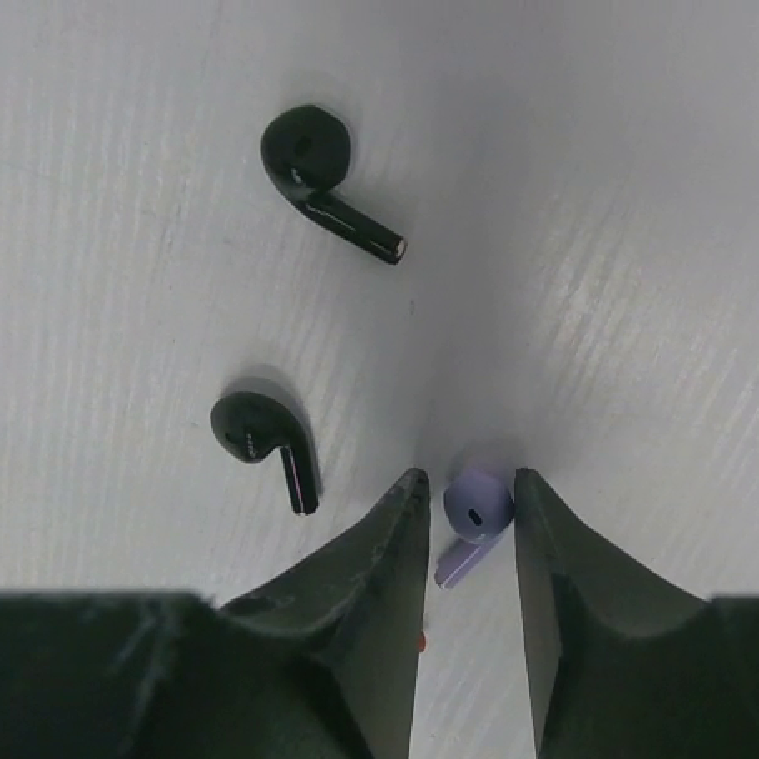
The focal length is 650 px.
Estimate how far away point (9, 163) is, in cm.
12.0
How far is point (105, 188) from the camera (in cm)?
12.3
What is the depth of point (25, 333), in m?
0.133
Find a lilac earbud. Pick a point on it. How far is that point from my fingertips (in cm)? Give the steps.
Where the fingertips would meet: pixel (472, 481), depth ≈ 14.9 cm
Lilac earbud: pixel (478, 500), depth ≈ 14.5 cm
Ahead = object depth - fingertip depth = 14.5 - 14.9 = -0.4 cm
Right of the fingertips ≈ 0.1 cm
Down from the fingertips ≈ 0.4 cm
Straight-line distance = √(ahead² + right² + down²) = √((-0.4)² + 0.1² + 0.4²) = 0.6 cm
